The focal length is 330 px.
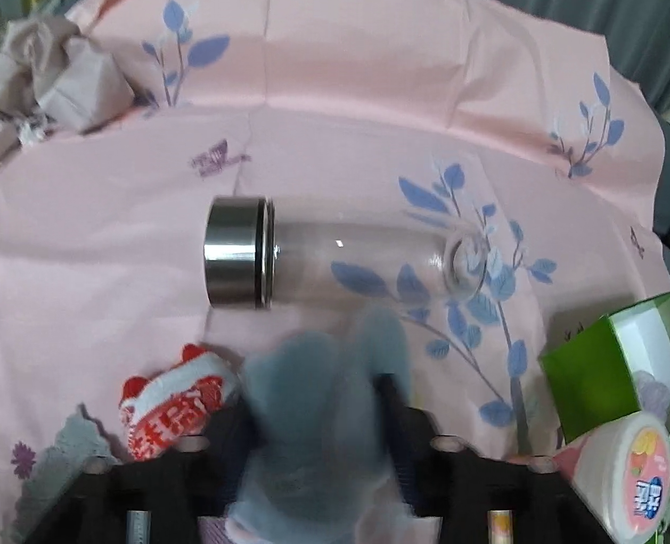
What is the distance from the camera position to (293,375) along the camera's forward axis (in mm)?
89

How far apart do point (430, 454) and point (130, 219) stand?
257 millimetres

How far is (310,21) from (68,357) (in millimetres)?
406

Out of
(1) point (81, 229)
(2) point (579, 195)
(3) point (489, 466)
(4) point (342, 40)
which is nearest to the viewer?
(3) point (489, 466)

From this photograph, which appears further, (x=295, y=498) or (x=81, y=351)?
(x=81, y=351)

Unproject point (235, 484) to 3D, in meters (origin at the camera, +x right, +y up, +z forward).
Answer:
(-0.024, -0.052, 0.066)

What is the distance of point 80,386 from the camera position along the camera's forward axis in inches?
5.88

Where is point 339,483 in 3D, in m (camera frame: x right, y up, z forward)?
(0.002, -0.062, 0.083)

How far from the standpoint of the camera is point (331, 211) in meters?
0.256

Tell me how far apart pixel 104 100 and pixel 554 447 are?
1.762 ft

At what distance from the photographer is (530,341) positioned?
0.714 feet

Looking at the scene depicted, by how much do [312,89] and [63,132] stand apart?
319 mm

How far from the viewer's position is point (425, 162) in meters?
0.320

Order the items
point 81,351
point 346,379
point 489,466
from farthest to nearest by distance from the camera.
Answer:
point 81,351, point 346,379, point 489,466

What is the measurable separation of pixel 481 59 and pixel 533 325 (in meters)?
0.336

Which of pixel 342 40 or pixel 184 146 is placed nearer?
pixel 184 146

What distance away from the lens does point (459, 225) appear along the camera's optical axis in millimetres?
274

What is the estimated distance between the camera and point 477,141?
38.5 centimetres

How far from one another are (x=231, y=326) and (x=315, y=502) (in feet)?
0.431

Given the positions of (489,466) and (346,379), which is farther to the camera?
(346,379)

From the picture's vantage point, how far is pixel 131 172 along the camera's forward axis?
0.826 ft

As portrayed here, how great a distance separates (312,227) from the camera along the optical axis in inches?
9.60

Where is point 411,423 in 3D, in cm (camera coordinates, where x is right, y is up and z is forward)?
(2.2, -4.1, 8.2)
